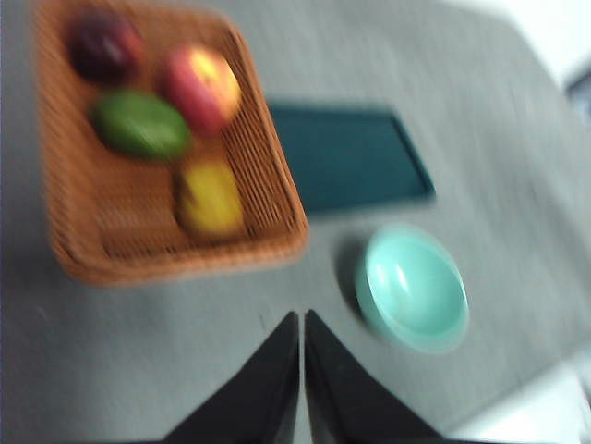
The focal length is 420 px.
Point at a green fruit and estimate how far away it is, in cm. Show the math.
Position in the image: (141, 125)
Edges: (91, 112), (190, 138)
Span in pixels = sqrt((190 - 91)**2 + (138 - 112)**2) = 102 px
Physical span ~ 8.7 cm
Distance from the camera = focal length * physical span / span in pixels = 420 * 8.7 / 102 = 35.8 cm
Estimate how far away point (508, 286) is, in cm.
56.3
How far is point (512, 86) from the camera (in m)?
0.872
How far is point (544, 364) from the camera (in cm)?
52.1
